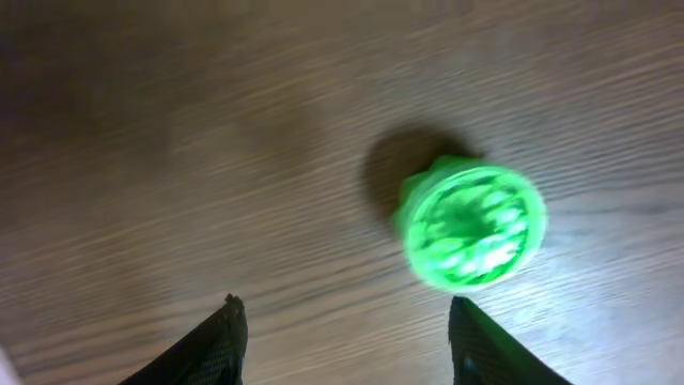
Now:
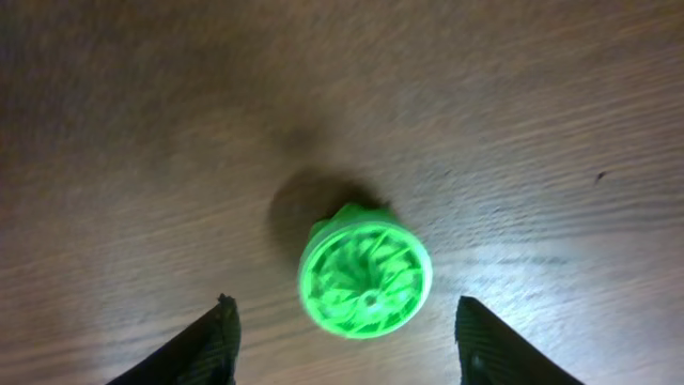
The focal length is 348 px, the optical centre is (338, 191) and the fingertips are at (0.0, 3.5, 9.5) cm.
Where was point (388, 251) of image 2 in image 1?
[501, 197]
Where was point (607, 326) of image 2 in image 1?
out of view
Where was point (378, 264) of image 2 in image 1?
[490, 212]
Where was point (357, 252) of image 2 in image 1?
[468, 200]
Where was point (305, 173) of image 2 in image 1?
[399, 125]
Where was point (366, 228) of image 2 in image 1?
[477, 174]
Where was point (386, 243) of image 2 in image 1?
[498, 189]
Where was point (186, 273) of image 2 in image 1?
[278, 235]
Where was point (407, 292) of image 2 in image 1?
[519, 240]
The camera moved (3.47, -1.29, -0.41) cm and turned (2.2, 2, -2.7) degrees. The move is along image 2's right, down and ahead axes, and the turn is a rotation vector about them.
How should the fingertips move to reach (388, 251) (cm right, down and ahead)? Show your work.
In image 1: (501, 197)
Lens distortion: small
Without the rotation = (501, 197) rotated by (-2.2, -2, 2.7) degrees = (486, 217)
Parallax in x = 486 - 388 = 98 px
Pixels from centre = 486 - 338 = 148 px
Depth = (focal length * move right - pixels from centre * move ahead) / parallax = (348 * 3.47 - 148 * (-0.41)) / 98 = (1207.56 - (-60.68)) / 98 = 1268.24 / 98 = 12.9 cm
Right of the camera = (x - centre x) * depth / focal length = (388 - 338) * 12.9 / 348 = 1.9 cm
Down from the camera = (y - centre y) * depth / focal length = (251 - 191) * 12.9 / 348 = 2.2 cm
From the fingertips = (right, down, depth) - fingertips = (1.9, 2.2, 12.9) - (0.0, 3.5, 9.5) = (1.9, -1.3, 3.4) cm
Between the fingers? no
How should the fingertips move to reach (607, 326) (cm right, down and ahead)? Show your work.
In image 1: out of view, so can't triangulate
Depth by eye ≈ 17.5 cm
Right of the camera ≈ 13.7 cm
Down from the camera ≈ 6.9 cm
From the fingertips = (right, down, depth) - fingertips = (13.7, 6.9, 17.5) - (0.0, 3.5, 9.5) = (13.7, 3.4, 8.0) cm
Between the fingers? no
